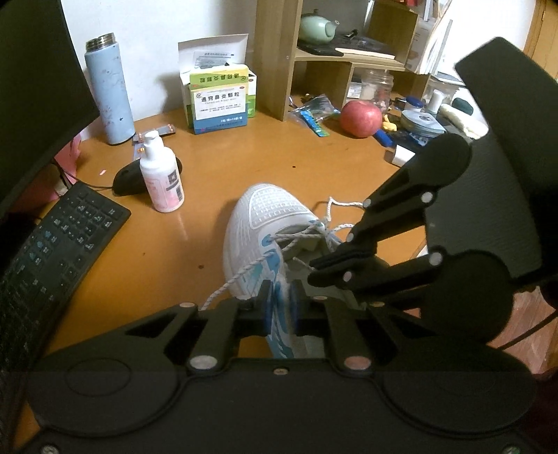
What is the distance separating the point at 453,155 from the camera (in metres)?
0.13

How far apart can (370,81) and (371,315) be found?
55.5 centimetres

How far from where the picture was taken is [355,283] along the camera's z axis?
15.6 centimetres

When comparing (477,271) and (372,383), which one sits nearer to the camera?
(372,383)

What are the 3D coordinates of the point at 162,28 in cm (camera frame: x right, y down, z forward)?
(-23.8, -39.8, 37.0)

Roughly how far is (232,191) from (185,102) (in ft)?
0.73

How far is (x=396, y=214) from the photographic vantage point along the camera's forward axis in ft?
0.49

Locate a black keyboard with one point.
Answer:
(52,251)

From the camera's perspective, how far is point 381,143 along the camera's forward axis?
1.582ft

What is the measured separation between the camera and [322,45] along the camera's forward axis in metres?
0.45

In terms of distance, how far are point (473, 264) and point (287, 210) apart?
189 mm

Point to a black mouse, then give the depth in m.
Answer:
(128, 178), 0.331 m

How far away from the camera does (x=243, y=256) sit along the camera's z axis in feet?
0.78

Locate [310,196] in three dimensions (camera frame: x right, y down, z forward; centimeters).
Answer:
(4.3, -4.1, 36.8)

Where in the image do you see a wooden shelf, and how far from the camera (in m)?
(275, 52), 0.418 m

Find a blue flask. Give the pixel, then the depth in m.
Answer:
(110, 91), 0.333 m

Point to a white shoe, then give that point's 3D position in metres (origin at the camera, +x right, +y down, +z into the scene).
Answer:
(268, 213), at (-0.012, -0.013, 0.259)

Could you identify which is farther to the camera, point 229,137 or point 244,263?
point 229,137

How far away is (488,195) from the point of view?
0.10 m

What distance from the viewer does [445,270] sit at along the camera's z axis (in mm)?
106

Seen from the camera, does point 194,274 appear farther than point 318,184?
No

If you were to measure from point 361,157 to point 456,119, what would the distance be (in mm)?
411

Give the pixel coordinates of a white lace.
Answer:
[243,269]
